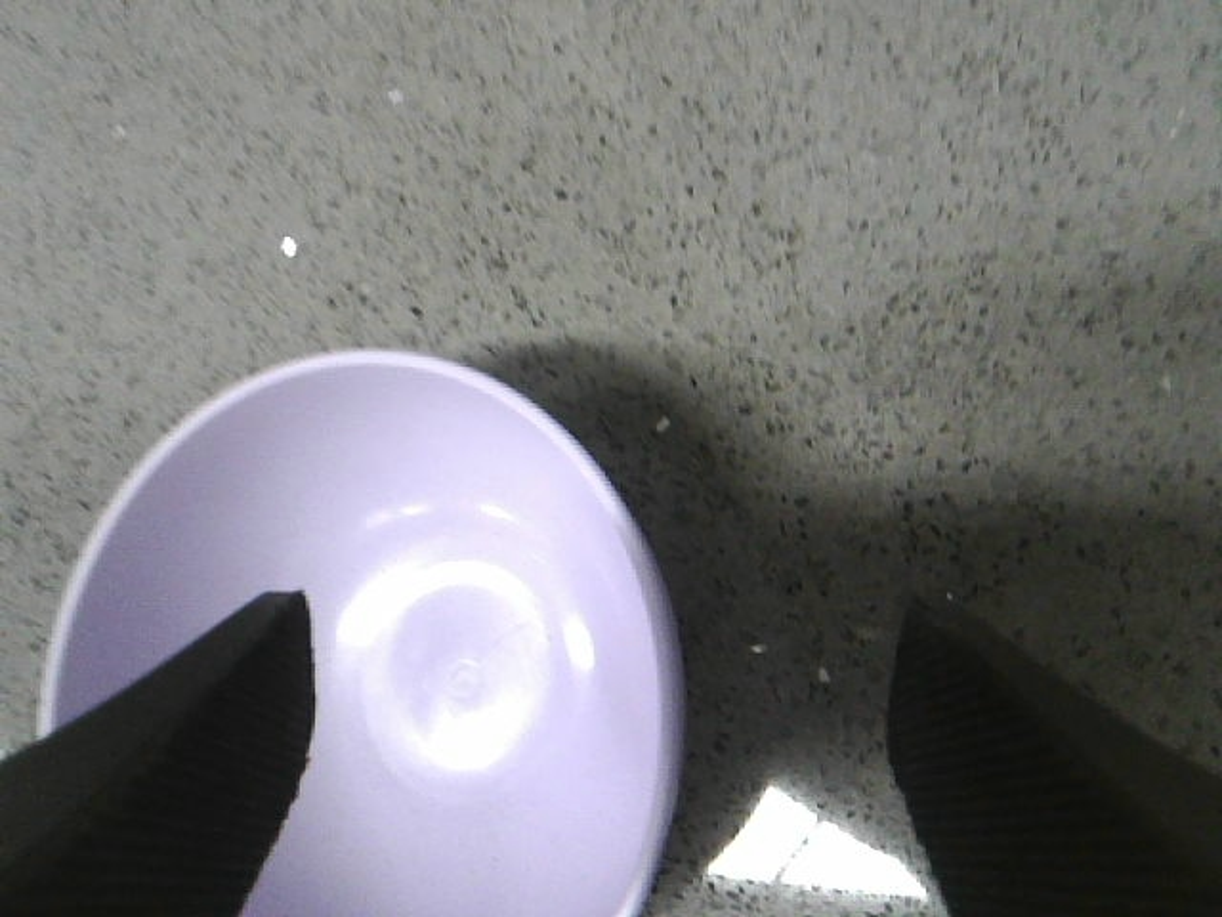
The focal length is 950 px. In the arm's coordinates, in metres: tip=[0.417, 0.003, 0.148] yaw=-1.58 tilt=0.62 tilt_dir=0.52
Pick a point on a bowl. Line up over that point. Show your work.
Bowl: pixel (384, 631)
Spot straight below the gripper: (674, 649)
Gap right in the picture ≈ -0.080 m
Gap up in the picture ≈ -0.002 m
Picture right, in the arm's axes = (cos(yaw), sin(yaw)) = (cos(-1.58), sin(-1.58)) = (-0.009, -1.000)
Picture up, in the arm's axes = (-sin(yaw), cos(yaw)) = (1.000, -0.009)
Move = gap right * picture right + gap up * picture up = -0.080 * (-0.009, -1.000) + (-0.002) * (1.000, -0.009) = (-0.001, 0.080) m
New position = tip + move = (0.417, 0.003) + (-0.001, 0.080) = (0.416, 0.083) m
Length of the move = sqrt((-0.001)^2 + 0.080^2) = 0.080 m
Lined up already (within 0.02 m)? 0.080 >= 0.02, so no
